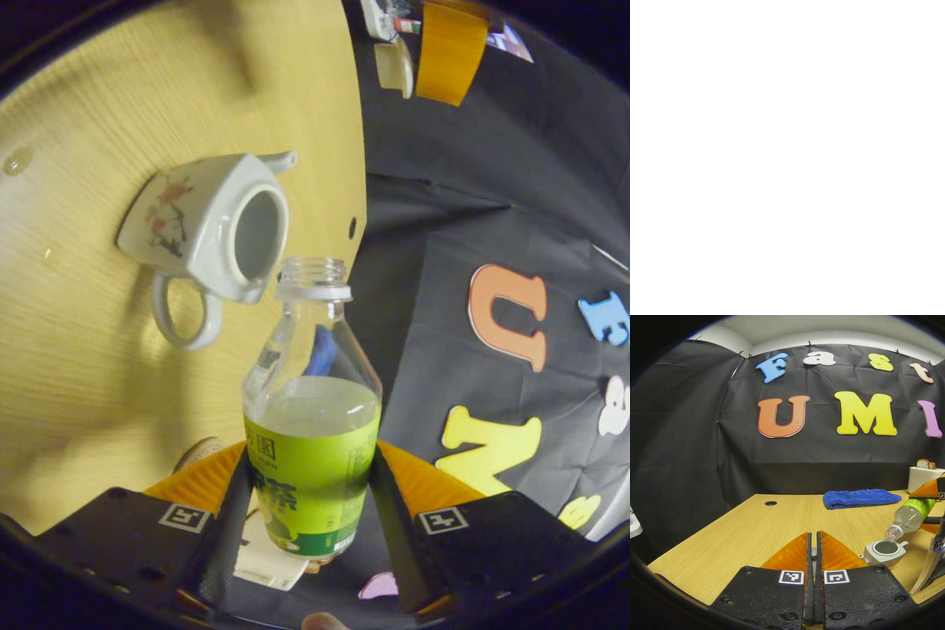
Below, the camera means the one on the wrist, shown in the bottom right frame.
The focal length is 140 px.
farther object (the folded blue cloth located at (861, 497) | the table located at (743, 534)): folded blue cloth
farther object (pixel (817, 495) | the white toaster located at (924, 477)): pixel (817, 495)
farther object (the teapot located at (885, 551) | pixel (804, 463)): pixel (804, 463)
farther object (pixel (801, 396) | pixel (774, 552)): pixel (801, 396)
